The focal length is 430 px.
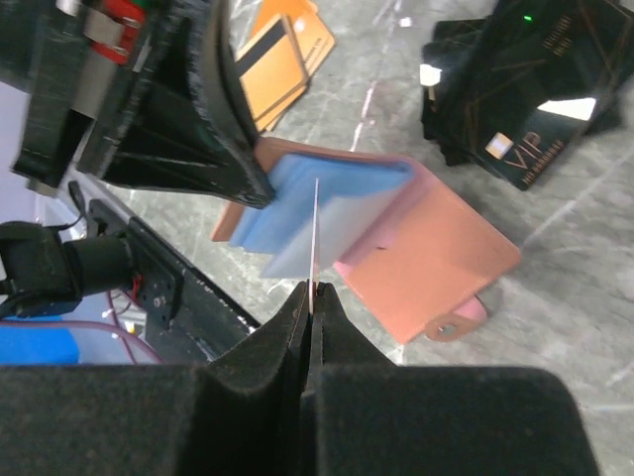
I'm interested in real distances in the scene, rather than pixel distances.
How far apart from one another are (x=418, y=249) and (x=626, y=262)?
0.333 ft

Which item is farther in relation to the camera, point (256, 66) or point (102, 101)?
point (256, 66)

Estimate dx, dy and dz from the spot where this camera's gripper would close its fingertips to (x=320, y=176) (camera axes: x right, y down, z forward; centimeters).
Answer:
(0.2, -4.8, 5.7)

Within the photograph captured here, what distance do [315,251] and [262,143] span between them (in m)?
0.08

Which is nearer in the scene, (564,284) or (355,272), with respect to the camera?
(564,284)

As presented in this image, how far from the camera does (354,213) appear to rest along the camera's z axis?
0.23 metres

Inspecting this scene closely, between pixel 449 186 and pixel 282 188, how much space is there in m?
0.10

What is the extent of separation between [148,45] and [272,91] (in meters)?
0.21

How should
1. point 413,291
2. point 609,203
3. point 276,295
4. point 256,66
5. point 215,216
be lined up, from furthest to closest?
point 215,216 → point 276,295 → point 256,66 → point 413,291 → point 609,203

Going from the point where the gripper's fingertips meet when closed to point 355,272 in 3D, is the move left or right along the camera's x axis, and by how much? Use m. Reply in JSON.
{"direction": "right", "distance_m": 0.025}

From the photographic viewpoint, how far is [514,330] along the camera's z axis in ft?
0.77

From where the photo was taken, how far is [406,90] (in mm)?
258

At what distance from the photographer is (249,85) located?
335mm

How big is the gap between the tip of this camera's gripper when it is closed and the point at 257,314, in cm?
24.2

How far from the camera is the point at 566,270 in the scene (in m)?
0.21

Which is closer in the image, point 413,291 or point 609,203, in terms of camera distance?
point 609,203

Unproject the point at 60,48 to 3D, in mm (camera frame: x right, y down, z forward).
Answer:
(-65, -48, 111)

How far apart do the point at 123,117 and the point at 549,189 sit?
197 millimetres

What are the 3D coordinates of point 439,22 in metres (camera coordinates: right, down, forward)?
(0.069, -0.121, 0.237)

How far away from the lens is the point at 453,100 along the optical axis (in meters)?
0.23

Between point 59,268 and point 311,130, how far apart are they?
284 mm

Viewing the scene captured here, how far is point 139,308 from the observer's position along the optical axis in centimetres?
51.2

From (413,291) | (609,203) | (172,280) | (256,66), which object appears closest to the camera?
(609,203)

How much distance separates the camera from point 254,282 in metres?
0.38

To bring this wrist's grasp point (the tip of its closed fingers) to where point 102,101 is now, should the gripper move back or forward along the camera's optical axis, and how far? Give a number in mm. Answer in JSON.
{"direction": "back", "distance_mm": 20}

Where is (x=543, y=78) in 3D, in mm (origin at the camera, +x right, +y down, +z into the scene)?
(108, -76, 200)

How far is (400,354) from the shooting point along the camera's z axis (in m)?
0.29
